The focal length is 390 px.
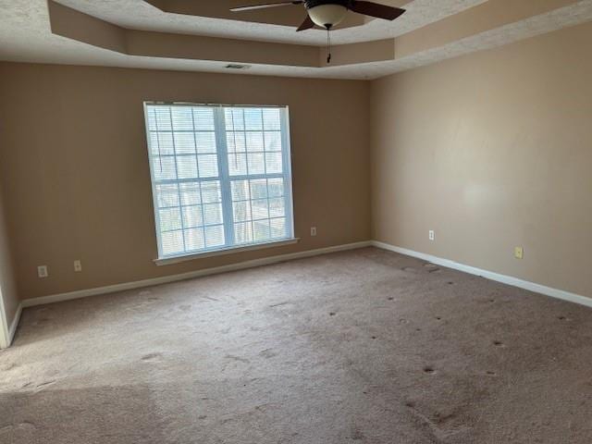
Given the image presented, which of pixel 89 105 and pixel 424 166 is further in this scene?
pixel 424 166

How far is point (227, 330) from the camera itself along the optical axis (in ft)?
10.6

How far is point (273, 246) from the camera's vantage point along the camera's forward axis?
517cm

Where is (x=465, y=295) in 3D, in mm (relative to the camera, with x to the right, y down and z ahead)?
(1641, 711, 3773)

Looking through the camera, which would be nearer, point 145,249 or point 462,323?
point 462,323

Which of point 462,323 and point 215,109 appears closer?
point 462,323

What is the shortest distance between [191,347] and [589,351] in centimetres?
282

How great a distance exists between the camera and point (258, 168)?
5012mm

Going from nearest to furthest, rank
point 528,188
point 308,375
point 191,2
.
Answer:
point 308,375 → point 191,2 → point 528,188

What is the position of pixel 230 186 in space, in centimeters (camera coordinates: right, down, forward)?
(-81, -44, 484)

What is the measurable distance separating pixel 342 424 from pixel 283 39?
11.6ft

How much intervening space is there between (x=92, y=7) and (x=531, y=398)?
396 cm

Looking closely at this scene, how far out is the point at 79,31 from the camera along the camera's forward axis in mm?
3002

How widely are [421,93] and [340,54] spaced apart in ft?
3.82

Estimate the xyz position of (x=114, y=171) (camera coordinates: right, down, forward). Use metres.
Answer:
(-1.94, -0.54, 4.16)

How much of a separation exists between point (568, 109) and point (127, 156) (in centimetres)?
428

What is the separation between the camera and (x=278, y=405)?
2.23 meters

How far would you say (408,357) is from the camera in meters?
2.69

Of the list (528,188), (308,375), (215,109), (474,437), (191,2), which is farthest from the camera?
(215,109)

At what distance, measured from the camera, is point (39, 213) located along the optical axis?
3.88 metres

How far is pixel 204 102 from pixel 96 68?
1122 mm

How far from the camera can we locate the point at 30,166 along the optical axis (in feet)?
12.5

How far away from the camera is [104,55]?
3.50m
